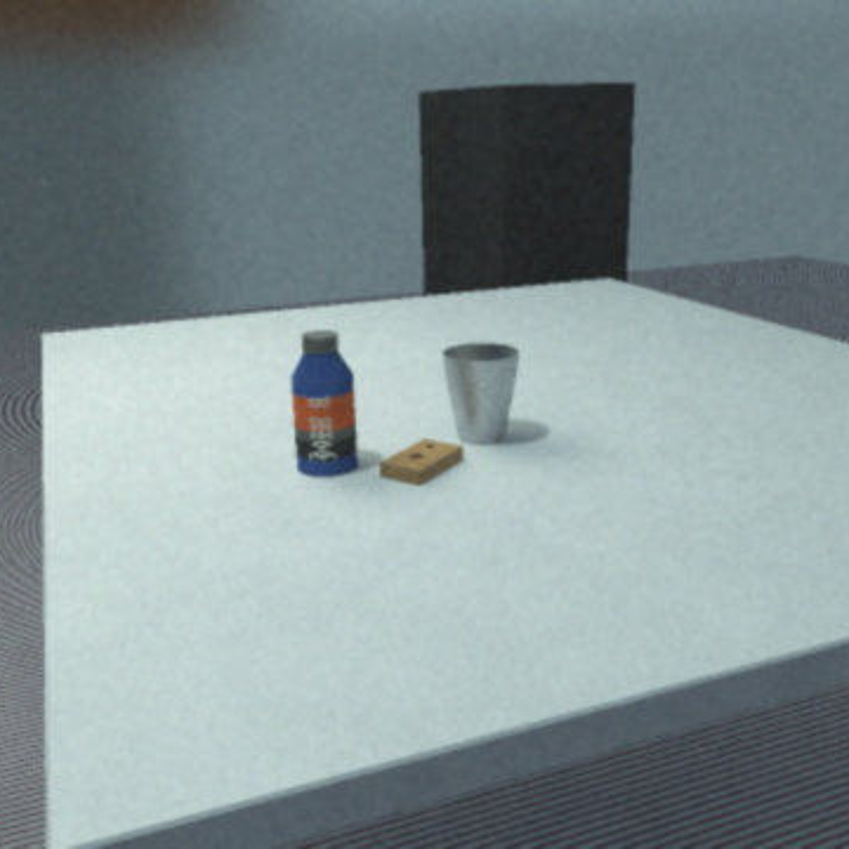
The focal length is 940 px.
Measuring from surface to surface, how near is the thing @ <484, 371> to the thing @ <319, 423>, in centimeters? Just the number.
8.9

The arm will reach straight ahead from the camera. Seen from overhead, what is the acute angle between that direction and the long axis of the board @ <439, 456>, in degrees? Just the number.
34

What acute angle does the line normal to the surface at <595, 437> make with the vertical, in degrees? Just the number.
0

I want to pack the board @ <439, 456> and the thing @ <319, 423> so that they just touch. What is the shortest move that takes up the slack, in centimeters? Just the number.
2.8

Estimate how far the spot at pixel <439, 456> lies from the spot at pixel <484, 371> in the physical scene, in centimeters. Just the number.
8.6

